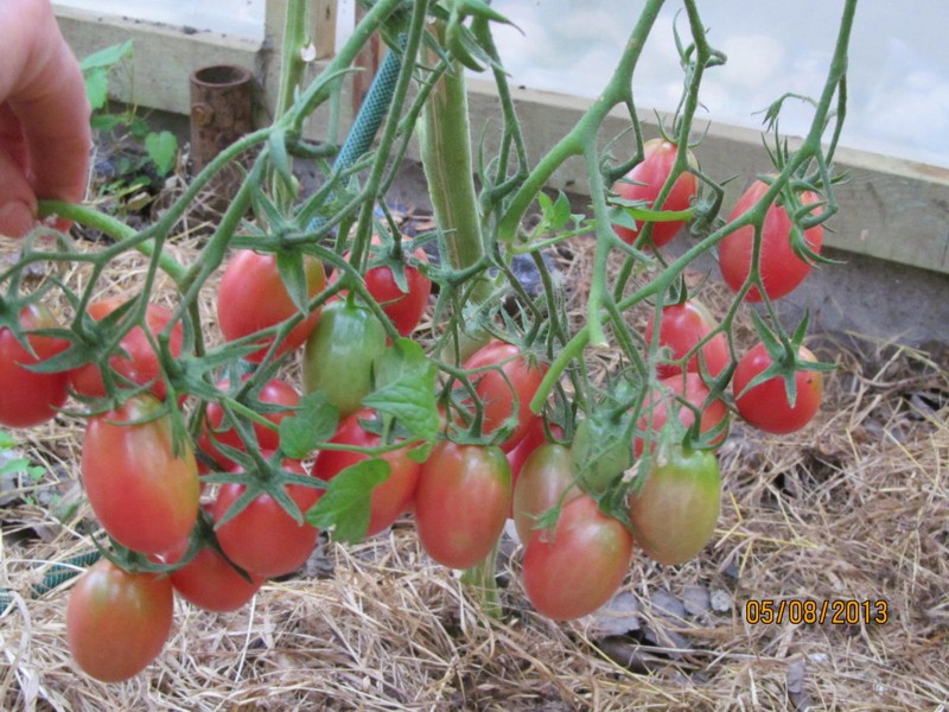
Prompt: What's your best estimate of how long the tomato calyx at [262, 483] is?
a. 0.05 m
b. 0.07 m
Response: a

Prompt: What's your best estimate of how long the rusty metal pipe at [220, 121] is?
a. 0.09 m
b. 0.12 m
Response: b

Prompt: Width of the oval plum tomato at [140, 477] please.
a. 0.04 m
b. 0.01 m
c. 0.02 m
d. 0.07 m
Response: a

